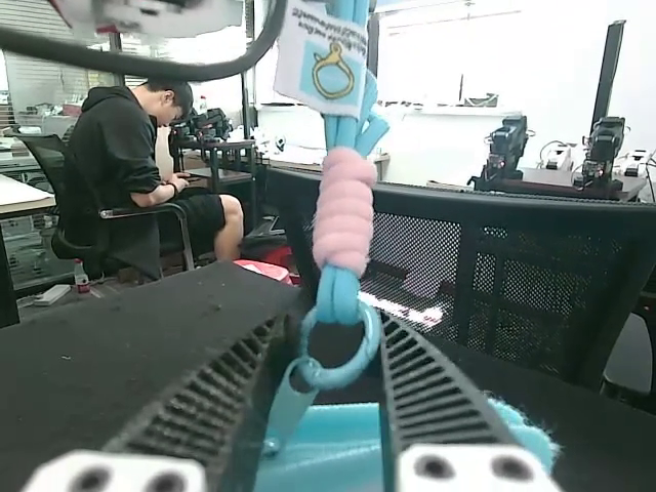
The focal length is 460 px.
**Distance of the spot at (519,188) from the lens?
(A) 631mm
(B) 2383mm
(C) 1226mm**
(C)

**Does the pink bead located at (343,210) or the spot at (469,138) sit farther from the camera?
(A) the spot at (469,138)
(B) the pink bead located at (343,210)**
(A)

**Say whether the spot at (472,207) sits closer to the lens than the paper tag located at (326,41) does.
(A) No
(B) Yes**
(A)

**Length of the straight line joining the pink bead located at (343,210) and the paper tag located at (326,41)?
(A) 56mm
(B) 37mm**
(A)

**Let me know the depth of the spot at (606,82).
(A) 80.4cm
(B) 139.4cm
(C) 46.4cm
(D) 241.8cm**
(B)

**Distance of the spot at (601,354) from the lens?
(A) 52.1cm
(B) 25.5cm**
(A)

